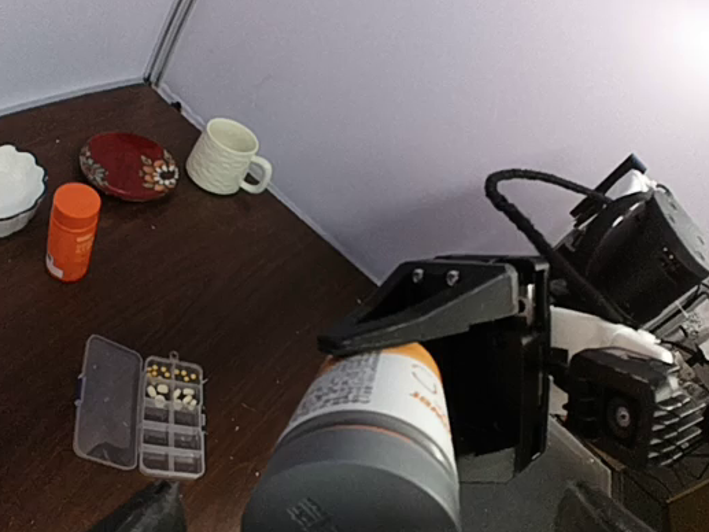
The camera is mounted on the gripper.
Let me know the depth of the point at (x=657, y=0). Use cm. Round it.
48cm.

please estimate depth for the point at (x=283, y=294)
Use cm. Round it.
65cm.

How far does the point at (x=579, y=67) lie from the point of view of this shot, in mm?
570mm.

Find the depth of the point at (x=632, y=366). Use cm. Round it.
13cm.

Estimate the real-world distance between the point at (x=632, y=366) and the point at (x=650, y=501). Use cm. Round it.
312cm.

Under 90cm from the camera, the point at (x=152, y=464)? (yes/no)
Yes.

